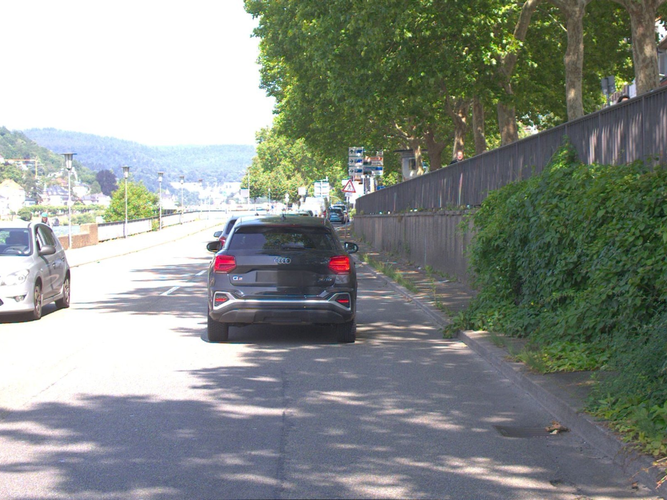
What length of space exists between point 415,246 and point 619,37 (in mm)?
12078

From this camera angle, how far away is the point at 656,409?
9518 mm

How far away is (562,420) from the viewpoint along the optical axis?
11.1 meters

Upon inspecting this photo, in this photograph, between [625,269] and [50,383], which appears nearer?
[625,269]

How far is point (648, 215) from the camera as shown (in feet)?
38.2

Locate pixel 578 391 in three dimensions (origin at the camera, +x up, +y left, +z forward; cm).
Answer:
(-114, -199, 1163)

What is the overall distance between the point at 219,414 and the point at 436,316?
10.8 metres

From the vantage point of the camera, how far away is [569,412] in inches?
428

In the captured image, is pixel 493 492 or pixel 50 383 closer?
pixel 493 492

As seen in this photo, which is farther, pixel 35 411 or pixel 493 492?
pixel 35 411

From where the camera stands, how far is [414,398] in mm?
12301

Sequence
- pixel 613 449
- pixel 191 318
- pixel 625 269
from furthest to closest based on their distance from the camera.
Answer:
pixel 191 318
pixel 625 269
pixel 613 449

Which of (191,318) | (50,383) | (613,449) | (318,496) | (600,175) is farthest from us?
(191,318)

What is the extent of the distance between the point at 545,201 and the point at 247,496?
977 cm

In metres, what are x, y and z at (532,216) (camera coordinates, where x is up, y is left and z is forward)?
(0.40, -2.39, 17.19)

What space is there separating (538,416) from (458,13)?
2804 centimetres

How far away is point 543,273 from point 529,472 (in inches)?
319

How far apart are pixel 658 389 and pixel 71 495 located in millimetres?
4202

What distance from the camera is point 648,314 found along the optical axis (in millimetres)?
11543

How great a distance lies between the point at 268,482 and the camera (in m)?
8.18

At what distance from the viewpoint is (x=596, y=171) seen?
1505 centimetres

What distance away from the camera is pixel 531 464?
918cm

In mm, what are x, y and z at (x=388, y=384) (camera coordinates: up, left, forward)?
(-1244, -509, 13260)
